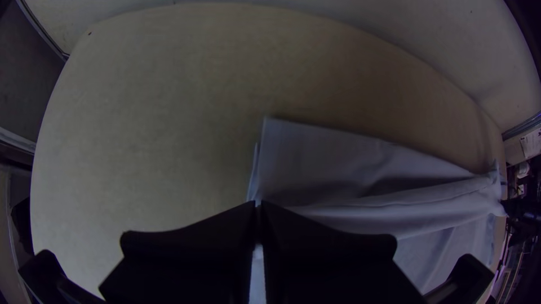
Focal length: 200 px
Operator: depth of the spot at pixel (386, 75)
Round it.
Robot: It's about 8in away.
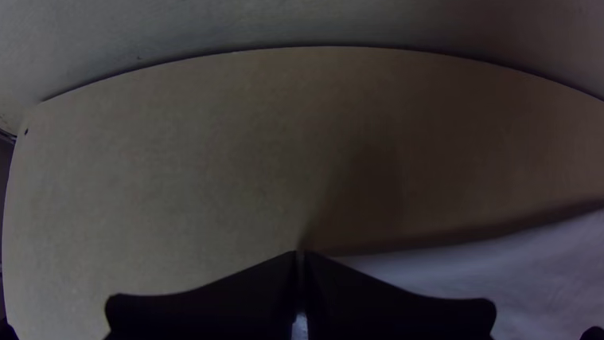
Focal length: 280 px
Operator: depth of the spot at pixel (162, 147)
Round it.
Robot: It's about 5in away.
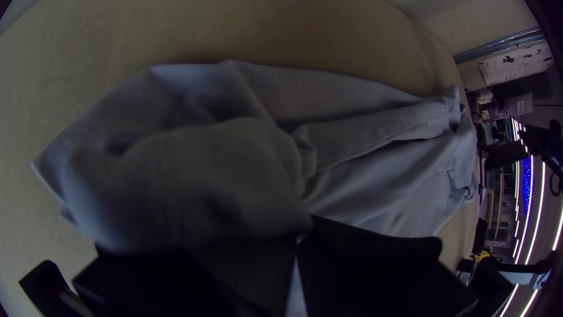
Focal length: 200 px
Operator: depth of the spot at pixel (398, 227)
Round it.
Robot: It's about 7in away.
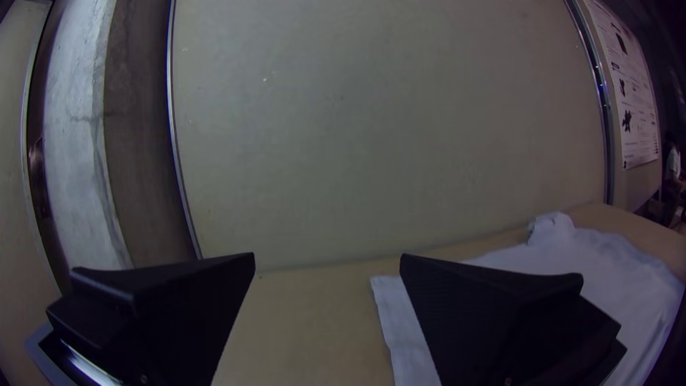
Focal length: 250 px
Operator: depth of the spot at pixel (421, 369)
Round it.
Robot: It's about 9in away.
